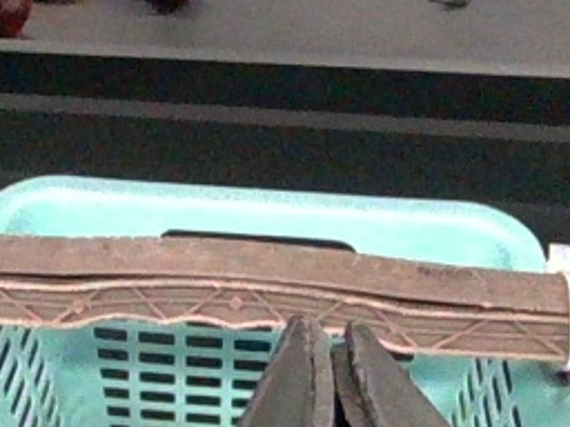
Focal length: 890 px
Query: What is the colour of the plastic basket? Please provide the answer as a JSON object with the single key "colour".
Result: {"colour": "turquoise"}
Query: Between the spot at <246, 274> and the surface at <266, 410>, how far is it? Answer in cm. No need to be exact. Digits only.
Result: 17
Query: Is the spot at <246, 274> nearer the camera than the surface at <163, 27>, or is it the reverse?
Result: spot at <246, 274>
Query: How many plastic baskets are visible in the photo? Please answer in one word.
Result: One
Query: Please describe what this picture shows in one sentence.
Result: The picture shows a long brown strip with a carved-looking pattern lying across a slotted turquoise plastic basket, with the tips of a gripper at the bottom edge.
